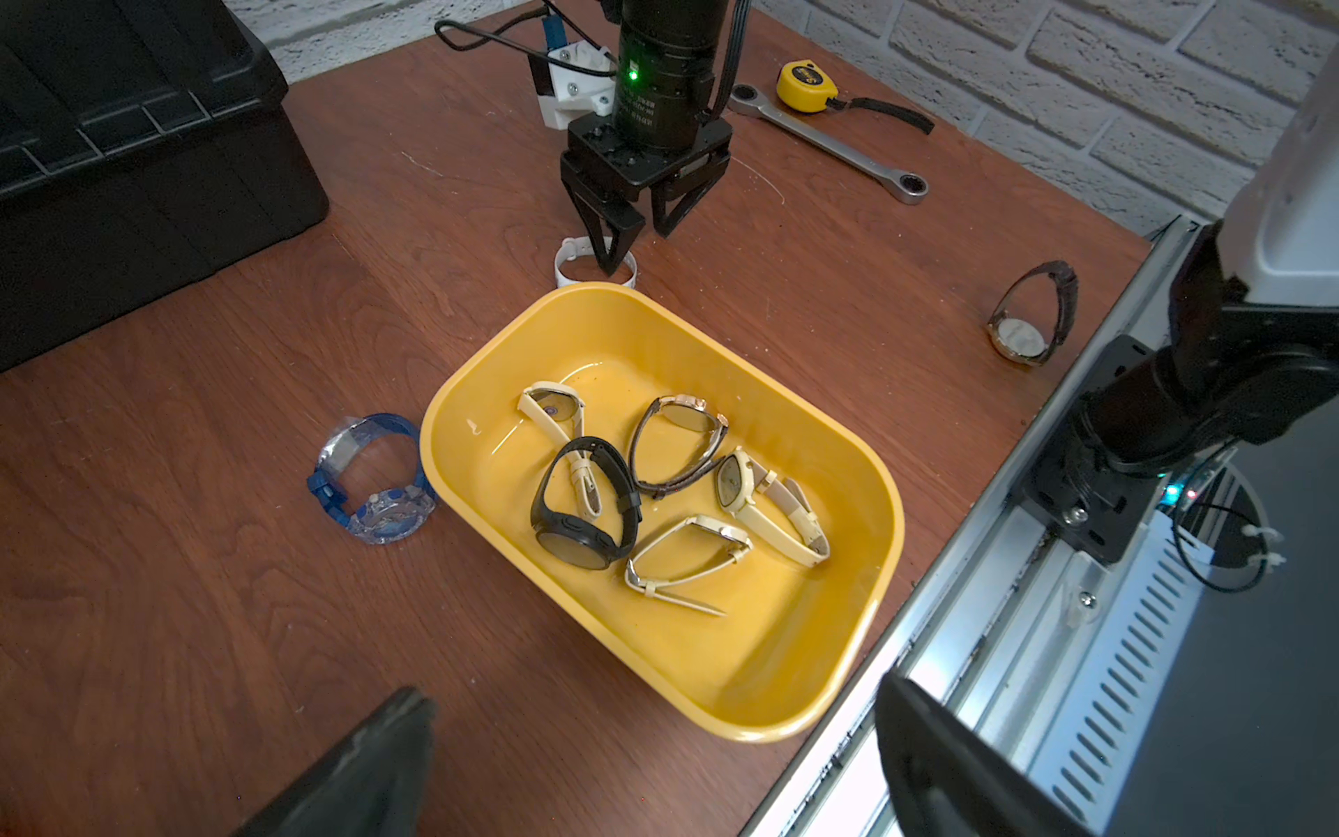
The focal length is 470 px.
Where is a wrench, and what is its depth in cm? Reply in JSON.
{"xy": [825, 137], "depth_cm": 48.8}
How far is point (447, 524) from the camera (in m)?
0.289
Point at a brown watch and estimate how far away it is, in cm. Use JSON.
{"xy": [1033, 315], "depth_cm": 40.3}
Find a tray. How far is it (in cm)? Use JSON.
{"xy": [761, 651], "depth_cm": 26.5}
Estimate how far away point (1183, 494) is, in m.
0.329
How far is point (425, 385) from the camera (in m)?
0.331
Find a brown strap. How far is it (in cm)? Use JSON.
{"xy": [681, 441], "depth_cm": 32.0}
